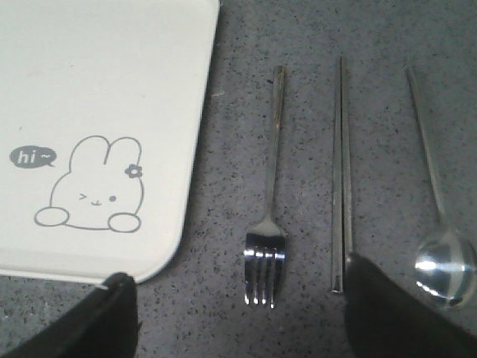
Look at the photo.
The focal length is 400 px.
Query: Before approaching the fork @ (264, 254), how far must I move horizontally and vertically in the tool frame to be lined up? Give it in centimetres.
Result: 1.4cm right, 5.4cm down
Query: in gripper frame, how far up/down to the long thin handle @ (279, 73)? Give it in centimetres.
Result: 4.3cm up
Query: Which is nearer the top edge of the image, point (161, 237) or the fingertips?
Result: point (161, 237)
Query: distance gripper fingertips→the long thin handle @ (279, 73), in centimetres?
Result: 23.5cm
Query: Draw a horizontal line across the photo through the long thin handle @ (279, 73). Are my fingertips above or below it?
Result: below
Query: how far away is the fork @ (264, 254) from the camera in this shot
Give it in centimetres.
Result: 24.6cm
